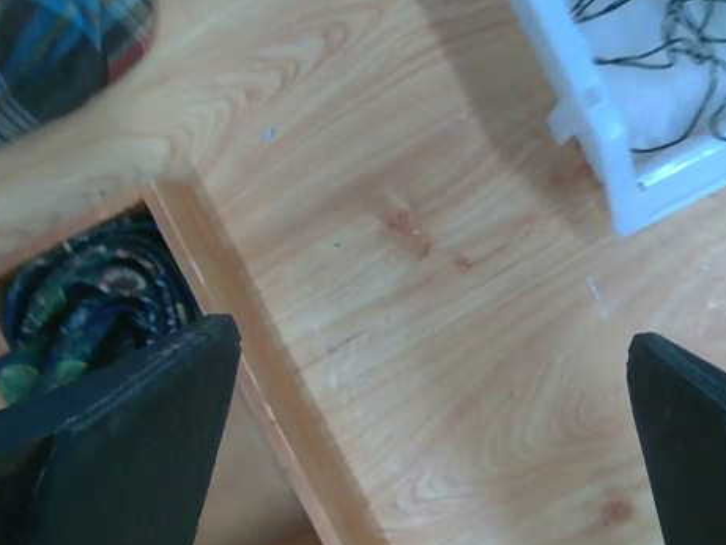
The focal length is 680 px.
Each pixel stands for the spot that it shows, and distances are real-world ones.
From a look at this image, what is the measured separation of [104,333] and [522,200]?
19.1cm

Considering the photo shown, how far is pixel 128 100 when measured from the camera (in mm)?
340

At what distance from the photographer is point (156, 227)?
30.3cm

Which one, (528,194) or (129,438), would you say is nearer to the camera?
(129,438)

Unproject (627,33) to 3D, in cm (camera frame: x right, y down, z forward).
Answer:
(12.3, -11.1, 30.3)

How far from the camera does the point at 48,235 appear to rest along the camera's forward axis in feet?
0.981

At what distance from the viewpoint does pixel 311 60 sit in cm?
32.8

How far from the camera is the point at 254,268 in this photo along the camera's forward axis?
33.7 centimetres

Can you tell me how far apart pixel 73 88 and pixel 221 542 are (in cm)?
22.2

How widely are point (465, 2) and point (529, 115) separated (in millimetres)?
62

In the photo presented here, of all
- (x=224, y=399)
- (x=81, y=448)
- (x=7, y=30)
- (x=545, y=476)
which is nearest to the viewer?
(x=81, y=448)

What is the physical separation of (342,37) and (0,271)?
0.599ft

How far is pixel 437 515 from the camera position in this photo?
0.331m

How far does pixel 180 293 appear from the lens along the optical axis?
29.2 centimetres

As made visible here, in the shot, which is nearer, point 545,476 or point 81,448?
point 81,448

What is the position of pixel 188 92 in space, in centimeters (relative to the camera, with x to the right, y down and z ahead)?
(-8.4, -8.7, 33.6)

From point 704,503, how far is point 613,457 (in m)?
0.233

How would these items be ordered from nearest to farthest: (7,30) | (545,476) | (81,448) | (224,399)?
(81,448) < (224,399) < (7,30) < (545,476)

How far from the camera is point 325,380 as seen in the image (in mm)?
335

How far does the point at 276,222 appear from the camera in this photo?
334 mm

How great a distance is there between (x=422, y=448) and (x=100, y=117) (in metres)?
0.224

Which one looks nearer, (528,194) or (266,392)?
(266,392)

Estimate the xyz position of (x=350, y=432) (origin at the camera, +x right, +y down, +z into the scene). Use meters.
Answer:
(-0.005, 0.077, 0.335)
